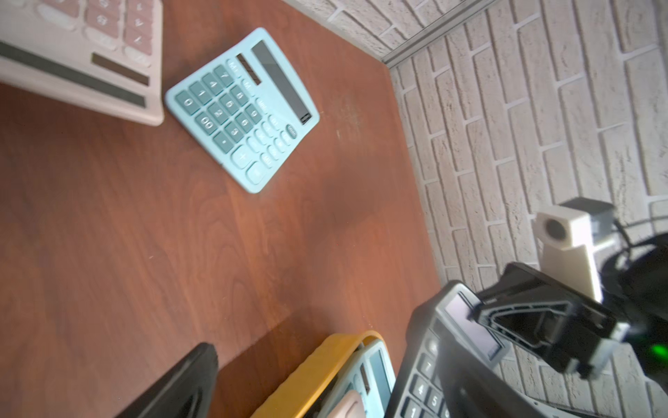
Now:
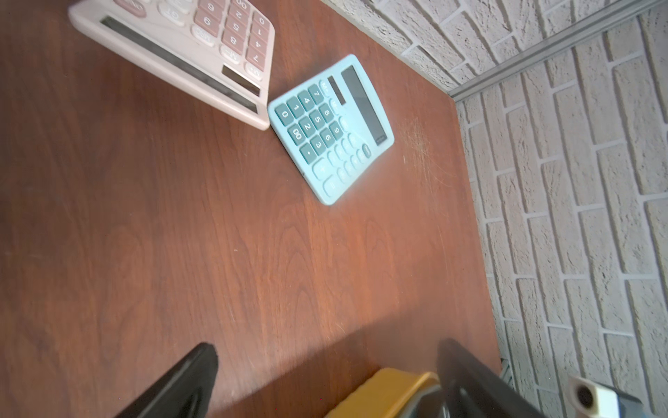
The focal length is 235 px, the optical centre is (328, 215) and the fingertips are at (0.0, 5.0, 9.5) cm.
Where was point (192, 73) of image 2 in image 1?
[44, 68]
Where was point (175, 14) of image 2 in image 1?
out of view
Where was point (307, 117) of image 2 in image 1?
[216, 103]
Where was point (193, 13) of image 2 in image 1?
out of view
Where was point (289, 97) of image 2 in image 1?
[191, 82]
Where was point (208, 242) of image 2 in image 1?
[114, 254]
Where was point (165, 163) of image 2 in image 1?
[39, 177]
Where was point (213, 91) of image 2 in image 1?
[77, 87]
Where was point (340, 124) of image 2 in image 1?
[257, 106]
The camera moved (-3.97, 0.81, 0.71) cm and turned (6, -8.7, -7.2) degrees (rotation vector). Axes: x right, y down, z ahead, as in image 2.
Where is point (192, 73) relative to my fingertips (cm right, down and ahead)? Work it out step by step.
Same point in image 1: (44, 68)
Lens distortion: small
Corrected for the turn = (44, 68) rotated by (-6, 8.7, 7.2) degrees = (145, 92)
Shift in x = 145 - 192 = -47 px
Pixels from centre = 145 - 328 = -183 px
Depth = (focal length * move right - pixels from centre * move ahead) / shift = (235 * (-3.97) - (-183) * 0.71) / (-47) = (-932.95 - (-129.93)) / (-47) = -803.02 / (-47) = 17.1 cm
Right of the camera ~ -9.9 cm
Down from the camera ~ -9.7 cm
From the fingertips = (right, down, depth) - fingertips = (-9.9, -9.7, 17.1) - (0.0, 5.0, 9.5) = (-9.9, -14.7, 7.6) cm
Would the fingertips close on that exact spot? no
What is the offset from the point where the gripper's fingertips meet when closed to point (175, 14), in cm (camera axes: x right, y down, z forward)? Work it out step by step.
Same point in image 1: out of view, so can't triangulate
Depth ~ 17.5 cm
Right of the camera ~ -11.5 cm
Down from the camera ~ -14.1 cm
From the fingertips = (right, down, depth) - fingertips = (-11.5, -14.1, 17.5) - (0.0, 5.0, 9.5) = (-11.5, -19.1, 8.0) cm
Would the fingertips close on that exact spot? no
